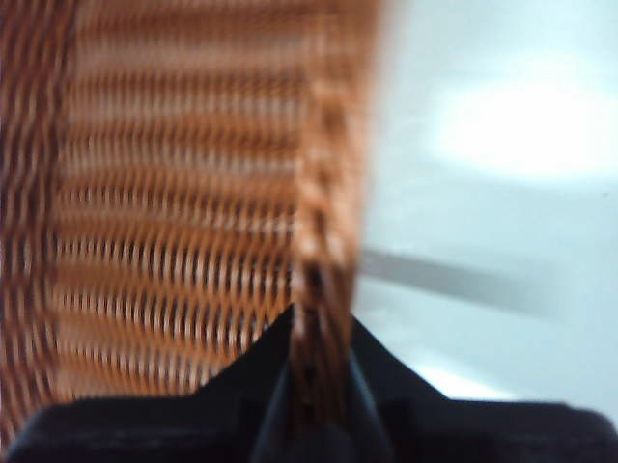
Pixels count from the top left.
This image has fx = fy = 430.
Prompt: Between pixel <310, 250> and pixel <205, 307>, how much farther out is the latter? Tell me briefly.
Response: Around 6.6 cm deeper.

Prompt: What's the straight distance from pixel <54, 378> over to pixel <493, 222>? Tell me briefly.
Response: Approximately 19.4 cm.

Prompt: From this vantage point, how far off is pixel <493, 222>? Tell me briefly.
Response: That's 13.6 cm.

